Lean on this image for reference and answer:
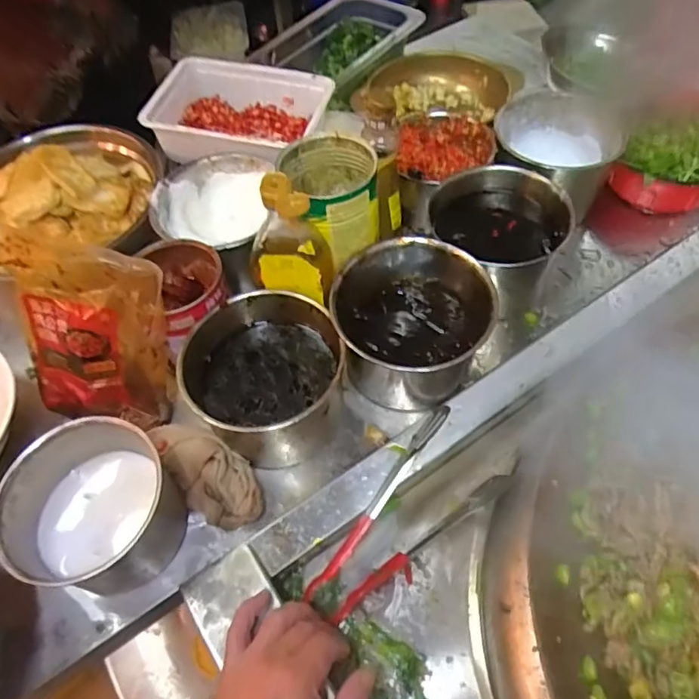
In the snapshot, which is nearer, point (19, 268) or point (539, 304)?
point (19, 268)

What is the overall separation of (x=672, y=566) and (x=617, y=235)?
0.435m

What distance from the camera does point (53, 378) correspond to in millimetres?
570

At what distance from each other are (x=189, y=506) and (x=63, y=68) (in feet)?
2.199

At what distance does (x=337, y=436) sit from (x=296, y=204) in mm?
240

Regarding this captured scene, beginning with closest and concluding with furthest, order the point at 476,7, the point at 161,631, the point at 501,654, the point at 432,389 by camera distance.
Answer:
the point at 501,654 < the point at 432,389 < the point at 161,631 < the point at 476,7

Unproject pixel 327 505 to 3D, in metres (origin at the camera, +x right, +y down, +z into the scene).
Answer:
(-0.020, 0.148, 0.532)

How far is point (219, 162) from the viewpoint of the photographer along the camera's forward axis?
26.06 inches

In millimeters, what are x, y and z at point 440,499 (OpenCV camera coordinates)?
(93, 153, 572)

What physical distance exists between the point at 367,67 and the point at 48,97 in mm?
458

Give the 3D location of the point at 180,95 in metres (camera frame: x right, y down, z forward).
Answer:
(-0.217, -0.325, 0.717)

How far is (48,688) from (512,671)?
1.269ft

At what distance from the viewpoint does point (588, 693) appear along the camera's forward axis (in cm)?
38.1

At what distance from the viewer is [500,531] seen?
0.535 metres

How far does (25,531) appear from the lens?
478mm

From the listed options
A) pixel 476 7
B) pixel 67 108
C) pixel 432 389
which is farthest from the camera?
pixel 476 7

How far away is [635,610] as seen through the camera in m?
0.425

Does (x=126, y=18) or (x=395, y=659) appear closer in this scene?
(x=395, y=659)

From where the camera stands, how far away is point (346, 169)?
59.6 centimetres

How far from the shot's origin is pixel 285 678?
400 mm

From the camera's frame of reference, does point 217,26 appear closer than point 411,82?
No

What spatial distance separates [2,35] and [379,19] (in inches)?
20.55

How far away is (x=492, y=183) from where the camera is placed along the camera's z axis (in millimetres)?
618
